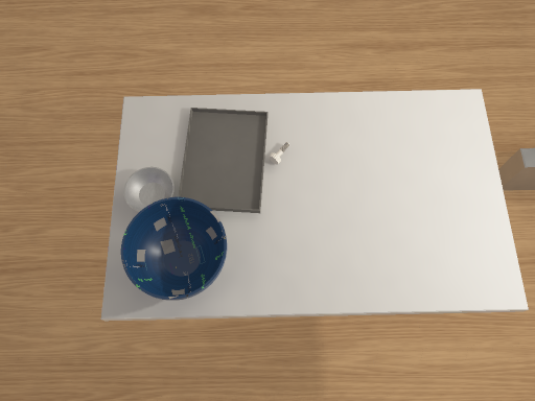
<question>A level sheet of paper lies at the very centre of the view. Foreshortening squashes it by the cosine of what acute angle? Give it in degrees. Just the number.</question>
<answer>21</answer>
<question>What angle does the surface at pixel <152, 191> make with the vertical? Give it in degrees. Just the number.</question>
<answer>90</answer>
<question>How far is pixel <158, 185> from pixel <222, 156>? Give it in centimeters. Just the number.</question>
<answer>16.3</answer>
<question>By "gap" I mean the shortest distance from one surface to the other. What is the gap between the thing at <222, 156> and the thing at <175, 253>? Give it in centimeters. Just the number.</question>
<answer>3.7</answer>
